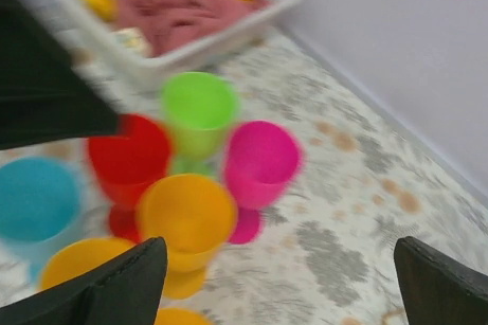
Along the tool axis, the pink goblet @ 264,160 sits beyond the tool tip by 27.0 cm.
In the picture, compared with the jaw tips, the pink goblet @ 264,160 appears higher.
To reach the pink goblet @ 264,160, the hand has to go left.
